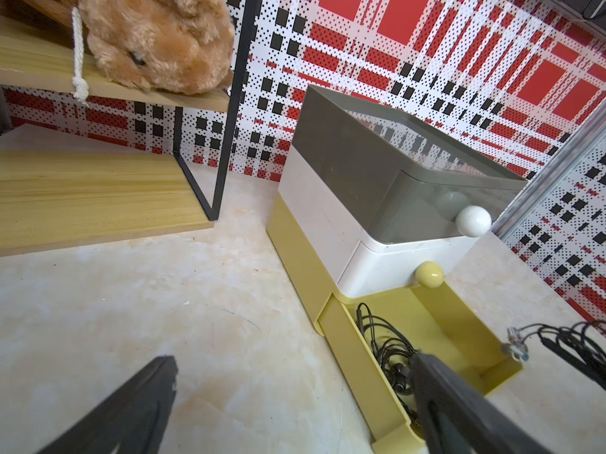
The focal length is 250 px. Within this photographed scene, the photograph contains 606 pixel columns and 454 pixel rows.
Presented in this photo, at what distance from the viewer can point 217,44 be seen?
0.698 feet

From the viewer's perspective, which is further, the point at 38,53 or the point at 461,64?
the point at 461,64

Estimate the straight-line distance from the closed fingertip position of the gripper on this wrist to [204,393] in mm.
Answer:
182

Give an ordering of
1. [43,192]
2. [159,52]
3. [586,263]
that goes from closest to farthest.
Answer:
[159,52] < [43,192] < [586,263]

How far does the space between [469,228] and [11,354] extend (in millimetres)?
410

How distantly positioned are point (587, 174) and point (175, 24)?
3.033 ft

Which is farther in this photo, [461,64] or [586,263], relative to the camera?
[586,263]

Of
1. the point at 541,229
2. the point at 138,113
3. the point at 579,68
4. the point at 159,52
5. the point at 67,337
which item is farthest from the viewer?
the point at 541,229

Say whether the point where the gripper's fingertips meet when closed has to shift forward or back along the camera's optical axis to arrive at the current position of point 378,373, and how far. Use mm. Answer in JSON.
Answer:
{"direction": "forward", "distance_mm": 141}

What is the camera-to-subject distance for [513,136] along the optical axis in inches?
25.51

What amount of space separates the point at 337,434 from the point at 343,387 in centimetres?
4.2

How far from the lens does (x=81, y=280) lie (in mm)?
262

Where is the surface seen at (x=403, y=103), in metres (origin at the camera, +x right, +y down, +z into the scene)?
(0.214, -0.249, 0.555)

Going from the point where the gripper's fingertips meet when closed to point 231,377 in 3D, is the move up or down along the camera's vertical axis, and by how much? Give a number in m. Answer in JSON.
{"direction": "down", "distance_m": 0.087}

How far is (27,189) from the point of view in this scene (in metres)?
0.31

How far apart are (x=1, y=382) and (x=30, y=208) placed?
0.19 metres

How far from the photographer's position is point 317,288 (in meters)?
0.31

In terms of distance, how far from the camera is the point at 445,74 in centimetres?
53.1

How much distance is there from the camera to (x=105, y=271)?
27.8cm

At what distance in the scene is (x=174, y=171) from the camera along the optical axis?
0.44 m

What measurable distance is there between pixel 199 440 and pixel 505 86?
77.6 centimetres

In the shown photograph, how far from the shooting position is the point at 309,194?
312mm

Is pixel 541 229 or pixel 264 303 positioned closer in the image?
pixel 264 303

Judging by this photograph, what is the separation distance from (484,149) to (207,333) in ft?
2.43

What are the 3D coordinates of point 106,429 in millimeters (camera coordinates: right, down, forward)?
(-49, 47, 62)

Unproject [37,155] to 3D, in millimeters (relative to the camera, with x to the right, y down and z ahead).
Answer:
(-391, -99, 357)

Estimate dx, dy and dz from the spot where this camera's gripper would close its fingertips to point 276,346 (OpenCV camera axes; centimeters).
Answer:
(-2.6, 7.5, 18.9)
